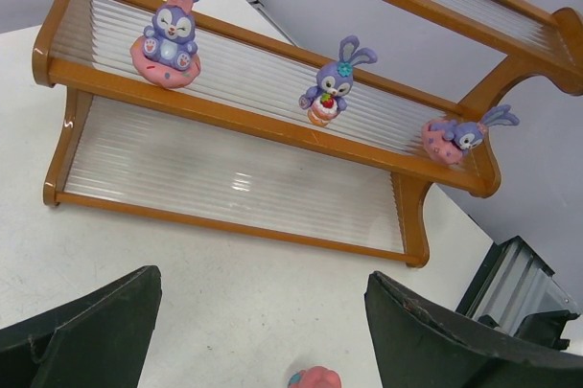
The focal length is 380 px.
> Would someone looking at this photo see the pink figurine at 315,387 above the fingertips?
No.
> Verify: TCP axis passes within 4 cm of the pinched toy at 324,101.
No.
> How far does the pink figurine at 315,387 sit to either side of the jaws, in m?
Right 0.046 m.
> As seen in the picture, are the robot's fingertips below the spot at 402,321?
No.
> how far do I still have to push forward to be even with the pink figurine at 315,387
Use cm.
3.9 cm.
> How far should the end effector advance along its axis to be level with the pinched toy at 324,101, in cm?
26.0 cm.
